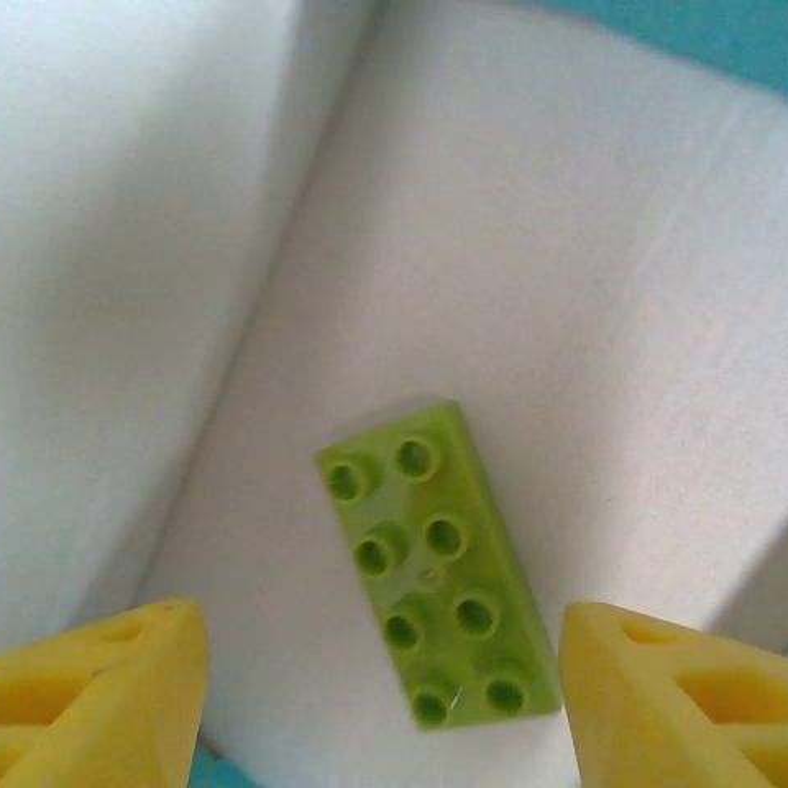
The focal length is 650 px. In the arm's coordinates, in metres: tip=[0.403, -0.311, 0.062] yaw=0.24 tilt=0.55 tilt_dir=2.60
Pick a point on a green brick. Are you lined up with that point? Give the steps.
Green brick: at (463, 632)
Going straight down, the gripper lands at: (454, 558)
Error right in the picture ≈ 0.002 m
Error up in the picture ≈ -0.014 m
Picture right, in the arm's axes = (cos(yaw), sin(yaw)) = (cos(0.24), sin(0.24)) = (0.971, 0.238)
Picture up, in the arm's axes = (-sin(yaw), cos(yaw)) = (-0.238, 0.971)
Move = error right × picture right + error up × picture up = 0.002 × (0.971, 0.238) + (-0.014) × (-0.238, 0.971) = (0.005, -0.013) m
Goal = tip + move = (0.403, -0.311) + (0.005, -0.013) = (0.408, -0.324) m
Length of the move = √(0.005² + (-0.013)²) = 0.014 m
Lined up (within 0.02 m)? 0.014 < 0.02, so yes
